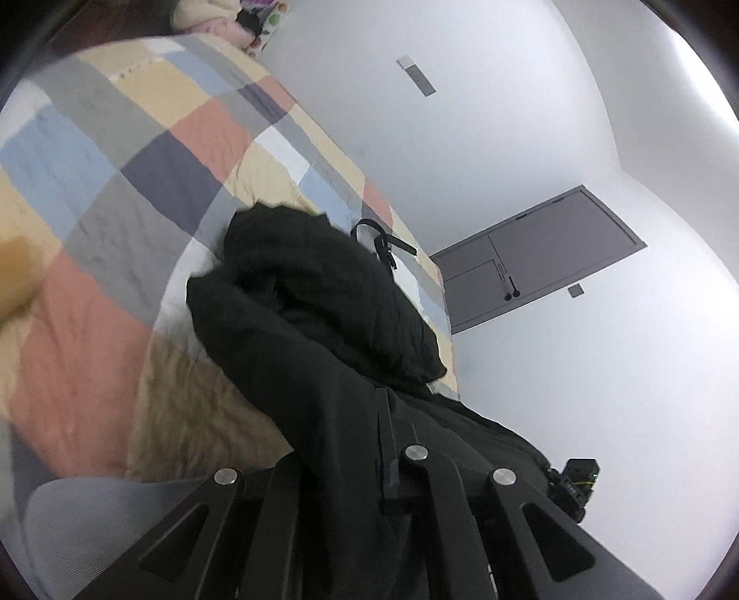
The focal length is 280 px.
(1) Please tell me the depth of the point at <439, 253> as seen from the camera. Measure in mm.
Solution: 2479 millimetres or so.
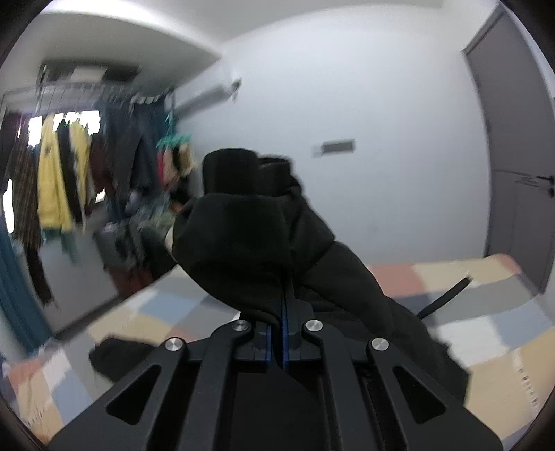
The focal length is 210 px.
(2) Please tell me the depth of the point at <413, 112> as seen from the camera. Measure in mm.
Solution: 1207 millimetres or so.
